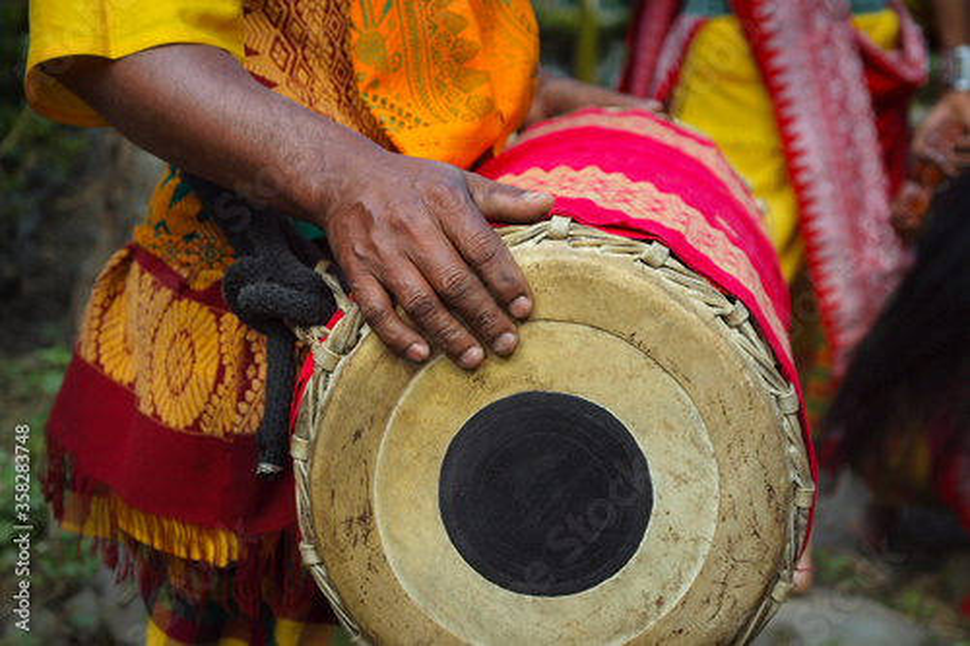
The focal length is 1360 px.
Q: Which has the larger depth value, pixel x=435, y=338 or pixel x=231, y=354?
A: Pixel x=231, y=354.
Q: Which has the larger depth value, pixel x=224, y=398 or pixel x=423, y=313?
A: Pixel x=224, y=398.
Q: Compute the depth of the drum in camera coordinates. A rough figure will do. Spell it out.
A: Thirty inches.
